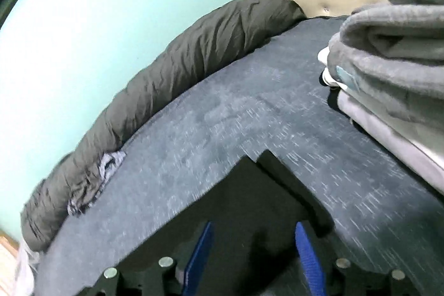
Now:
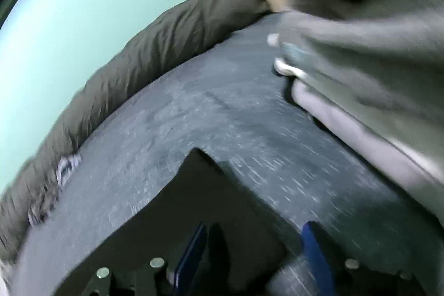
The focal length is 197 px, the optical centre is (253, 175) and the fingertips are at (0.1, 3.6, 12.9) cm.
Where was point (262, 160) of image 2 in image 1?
[316, 155]
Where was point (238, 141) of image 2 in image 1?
[293, 140]
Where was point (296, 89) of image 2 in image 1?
[341, 99]
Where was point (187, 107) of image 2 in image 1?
[239, 109]
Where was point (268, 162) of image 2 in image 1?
[321, 157]
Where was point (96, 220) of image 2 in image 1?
[152, 209]
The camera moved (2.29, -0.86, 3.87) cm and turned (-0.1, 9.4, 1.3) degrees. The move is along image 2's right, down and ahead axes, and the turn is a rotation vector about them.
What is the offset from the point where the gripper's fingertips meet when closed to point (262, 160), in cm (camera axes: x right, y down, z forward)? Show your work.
Match in image 1: (316, 155)
Lens distortion: too large to triangulate
Depth by eye ≈ 16.5 cm
Right of the camera = (x − centre x) × depth / focal length = (262 − 253) × 16.5 / 197 = 0.8 cm
Down from the camera = (y − centre y) × depth / focal length = (160 − 175) × 16.5 / 197 = -1.3 cm
From the fingertips = (right, down, depth) − fingertips = (0.8, -1.3, 16.5) − (0.1, 3.6, 12.9) = (0.7, -4.9, 3.6) cm
Between the fingers? no
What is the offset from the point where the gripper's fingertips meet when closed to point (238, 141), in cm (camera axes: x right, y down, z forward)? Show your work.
Match in image 1: (293, 140)
Lens distortion: too large to triangulate
Depth by eye ≈ 19.1 cm
Right of the camera = (x − centre x) × depth / focal length = (238 − 253) × 19.1 / 197 = -1.5 cm
Down from the camera = (y − centre y) × depth / focal length = (141 − 175) × 19.1 / 197 = -3.3 cm
From the fingertips = (right, down, depth) − fingertips = (-1.5, -3.3, 19.1) − (0.1, 3.6, 12.9) = (-1.6, -6.9, 6.2) cm
Between the fingers? no
